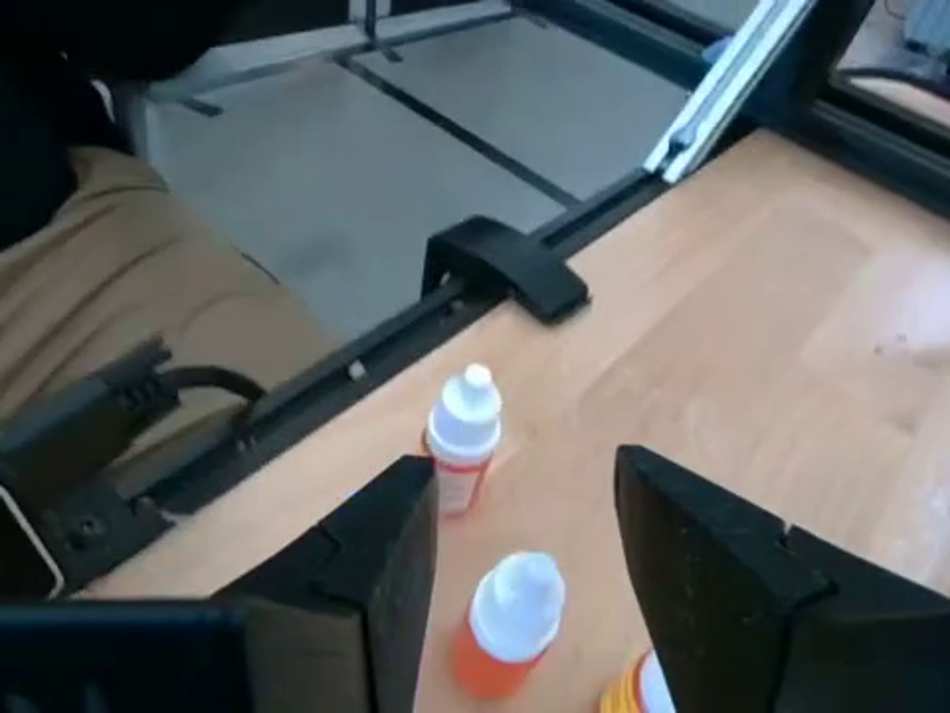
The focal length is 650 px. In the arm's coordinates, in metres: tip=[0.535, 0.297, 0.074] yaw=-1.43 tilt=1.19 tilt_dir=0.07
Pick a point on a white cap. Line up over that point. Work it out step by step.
White cap: pixel (517, 603)
Going straight down, the gripper lands at: (498, 550)
Offset right in the picture ≈ 0.003 m
Offset up in the picture ≈ -0.010 m
Picture right, in the arm's axes = (cos(yaw), sin(yaw)) = (cos(-1.43), sin(-1.43)) = (0.140, -0.990)
Picture up, in the arm's axes = (-sin(yaw), cos(yaw)) = (0.990, 0.140)
Move = offset right * picture right + offset up * picture up = 0.003 * (0.140, -0.990) + (-0.010) * (0.990, 0.140) = (-0.009, -0.004) m
Target = tip + move = (0.535, 0.297) + (-0.009, -0.004) = (0.526, 0.293) m
Distance to move = sqrt((-0.009)^2 + (-0.004)^2) = 0.010 m
Lined up already (within 0.02 m)? 0.010 < 0.02, so yes
